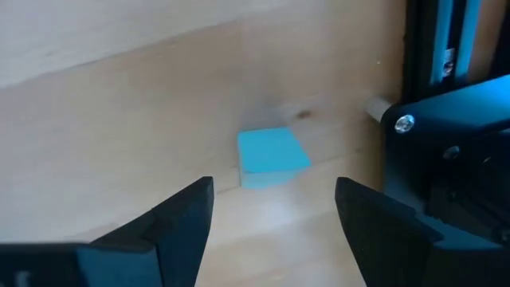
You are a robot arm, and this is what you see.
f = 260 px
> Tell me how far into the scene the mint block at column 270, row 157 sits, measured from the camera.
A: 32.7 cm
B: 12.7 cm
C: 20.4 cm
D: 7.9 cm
B
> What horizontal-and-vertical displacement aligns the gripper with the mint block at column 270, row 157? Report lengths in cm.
left 0.3 cm; up 0.4 cm
